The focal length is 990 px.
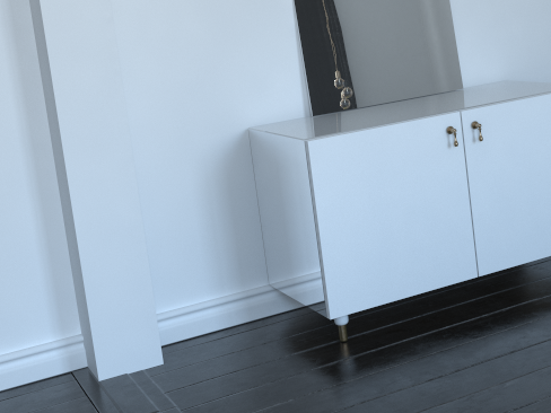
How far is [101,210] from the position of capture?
342cm

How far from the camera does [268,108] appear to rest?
3802mm

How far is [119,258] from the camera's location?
3465 mm

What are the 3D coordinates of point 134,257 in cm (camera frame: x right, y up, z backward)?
(-47, -17, -349)

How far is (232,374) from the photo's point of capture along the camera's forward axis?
3392mm

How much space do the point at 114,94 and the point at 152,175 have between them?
41 cm

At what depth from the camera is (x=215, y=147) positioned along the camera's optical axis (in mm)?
3745

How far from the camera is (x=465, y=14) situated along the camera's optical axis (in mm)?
4075

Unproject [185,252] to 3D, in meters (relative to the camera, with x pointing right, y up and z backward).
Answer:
(-0.33, -0.16, -3.76)

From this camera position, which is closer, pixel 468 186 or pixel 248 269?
pixel 468 186

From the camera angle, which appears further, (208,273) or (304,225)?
(208,273)

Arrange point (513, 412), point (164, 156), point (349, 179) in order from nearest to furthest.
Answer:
point (513, 412), point (349, 179), point (164, 156)

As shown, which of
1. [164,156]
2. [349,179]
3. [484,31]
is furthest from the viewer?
[484,31]

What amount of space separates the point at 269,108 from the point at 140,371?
106 centimetres

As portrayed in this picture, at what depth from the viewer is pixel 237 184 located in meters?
3.80

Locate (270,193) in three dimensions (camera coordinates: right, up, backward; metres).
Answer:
(-0.02, 0.05, -3.69)

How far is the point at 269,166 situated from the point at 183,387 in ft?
2.72

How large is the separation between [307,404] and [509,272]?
129 centimetres

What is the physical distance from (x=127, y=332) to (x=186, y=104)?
0.83m

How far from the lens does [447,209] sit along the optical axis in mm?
3515

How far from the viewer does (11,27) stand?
11.2 feet

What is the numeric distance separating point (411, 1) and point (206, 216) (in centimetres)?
119

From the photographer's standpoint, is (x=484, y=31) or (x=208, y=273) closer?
(x=208, y=273)
